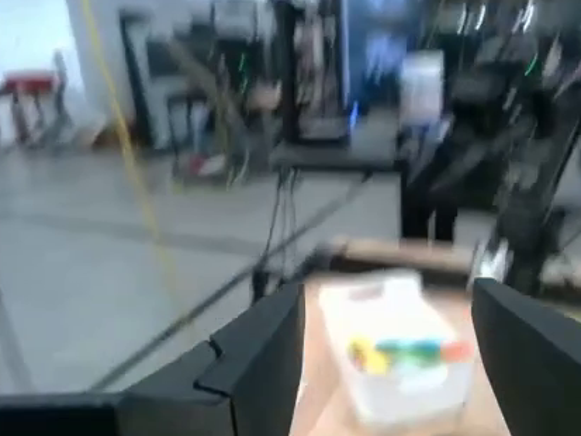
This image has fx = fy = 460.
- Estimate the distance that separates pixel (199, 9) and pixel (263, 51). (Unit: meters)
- 0.725 m.
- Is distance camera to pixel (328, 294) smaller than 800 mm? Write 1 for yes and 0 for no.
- 1
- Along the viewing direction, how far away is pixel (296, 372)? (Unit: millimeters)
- 94 mm.
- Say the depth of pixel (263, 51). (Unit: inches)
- 182.0 in.
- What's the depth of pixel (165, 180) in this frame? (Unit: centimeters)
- 501.6 cm.
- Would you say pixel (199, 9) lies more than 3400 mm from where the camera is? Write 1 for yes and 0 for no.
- 1
